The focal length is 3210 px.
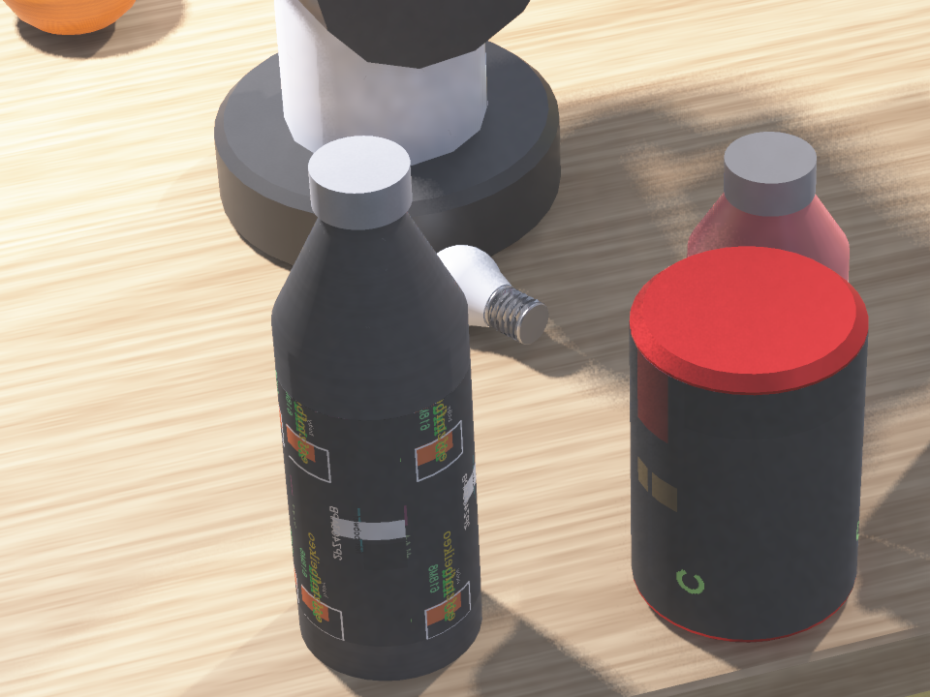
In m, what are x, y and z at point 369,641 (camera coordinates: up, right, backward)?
(-0.093, -0.030, -1.015)

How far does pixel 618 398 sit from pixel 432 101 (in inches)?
5.36

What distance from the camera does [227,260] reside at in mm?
1211

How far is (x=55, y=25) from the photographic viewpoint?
132.2cm

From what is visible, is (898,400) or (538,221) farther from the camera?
(538,221)

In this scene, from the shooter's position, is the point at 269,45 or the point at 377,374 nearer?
the point at 377,374

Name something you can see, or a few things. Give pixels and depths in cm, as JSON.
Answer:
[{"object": "can", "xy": [746, 441], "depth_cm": 97.7}]

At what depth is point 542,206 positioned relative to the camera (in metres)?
1.22

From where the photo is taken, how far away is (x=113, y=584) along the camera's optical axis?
3.502 ft

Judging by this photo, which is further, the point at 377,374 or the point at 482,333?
the point at 482,333

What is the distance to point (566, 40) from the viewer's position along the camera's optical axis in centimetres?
132.6

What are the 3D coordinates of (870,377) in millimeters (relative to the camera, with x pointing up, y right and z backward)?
(-10, 144, -1140)

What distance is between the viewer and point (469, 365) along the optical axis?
980mm

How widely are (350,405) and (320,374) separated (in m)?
0.01

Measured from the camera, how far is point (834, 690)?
1.04m

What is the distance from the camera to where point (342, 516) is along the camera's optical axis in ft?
3.23

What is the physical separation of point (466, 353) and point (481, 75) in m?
0.26

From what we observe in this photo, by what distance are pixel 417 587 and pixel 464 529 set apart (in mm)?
24
